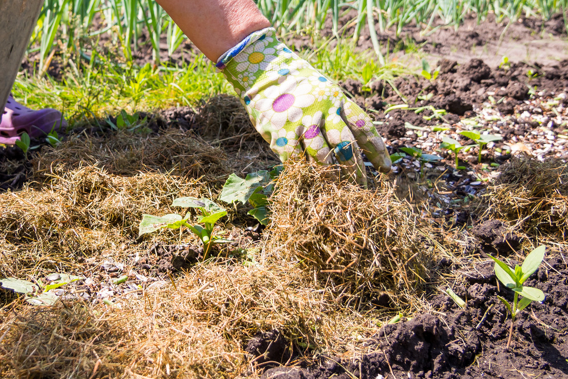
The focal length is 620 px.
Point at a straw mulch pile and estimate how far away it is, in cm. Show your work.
Location: (355, 238)
Edge pixels: (272, 197), (434, 276)
Apparent size = sqrt((434 - 272)^2 + (276 - 197)^2) = 180 px
True size ≈ 17.2 cm
Depth = focal length * true size / apparent size = 620 * 17.2 / 180 = 59.2 cm
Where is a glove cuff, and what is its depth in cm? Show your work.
Location: (242, 47)
Edge pixels: (216, 65), (272, 27)
Apparent size = sqrt((272 - 216)^2 + (65 - 27)^2) = 68 px
True size ≈ 7.2 cm
Depth = focal length * true size / apparent size = 620 * 7.2 / 68 = 65.6 cm
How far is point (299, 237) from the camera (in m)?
0.59
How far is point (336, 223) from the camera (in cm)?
58.3
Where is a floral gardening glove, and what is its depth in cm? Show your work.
Location: (301, 107)
Edge pixels: (229, 50), (386, 171)
Apparent size = sqrt((386 - 229)^2 + (171 - 50)^2) = 198 px
True size ≈ 21.1 cm
Depth = focal length * true size / apparent size = 620 * 21.1 / 198 = 66.1 cm
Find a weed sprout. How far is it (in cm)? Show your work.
Location: (519, 284)
Edge pixels: (507, 347), (534, 248)
Apparent size = sqrt((534 - 507)^2 + (347 - 248)^2) = 103 px
True size ≈ 8.9 cm
Depth = focal length * true size / apparent size = 620 * 8.9 / 103 = 53.6 cm
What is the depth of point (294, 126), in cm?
64.6
